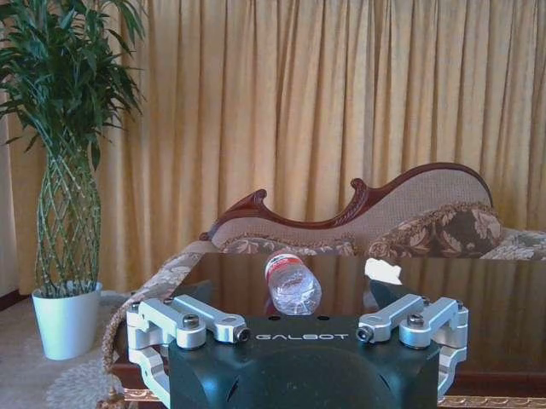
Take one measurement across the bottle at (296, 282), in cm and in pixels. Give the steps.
Actual span ≈ 6.5 cm
Edges: (269, 290), (317, 277)
Apparent span = √((317 − 269)² + (290 − 277)²) = 50 px
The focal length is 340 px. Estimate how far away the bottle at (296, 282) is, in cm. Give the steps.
Distance = focal length × actual span ÷ apparent span = 340 × 6.5 ÷ 50 = 44.2 cm
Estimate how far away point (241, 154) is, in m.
2.46
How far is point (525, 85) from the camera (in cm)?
246.7
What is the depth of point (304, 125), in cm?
242.6
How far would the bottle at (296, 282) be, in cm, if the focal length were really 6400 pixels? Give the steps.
Distance = focal length × actual span ÷ apparent span = 6400 × 6.5 ÷ 50 = 832.0 cm
